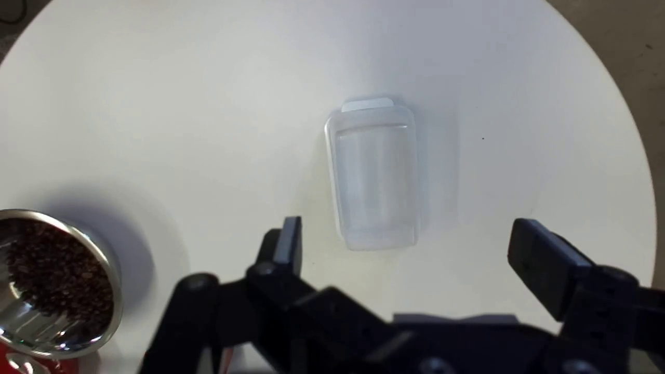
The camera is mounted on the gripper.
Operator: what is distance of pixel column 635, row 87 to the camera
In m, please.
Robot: 1.190 m
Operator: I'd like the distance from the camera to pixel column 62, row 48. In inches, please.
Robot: 17.1 in
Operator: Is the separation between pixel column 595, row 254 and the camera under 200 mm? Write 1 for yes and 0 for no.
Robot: 0
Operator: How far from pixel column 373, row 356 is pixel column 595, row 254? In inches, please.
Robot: 20.6 in
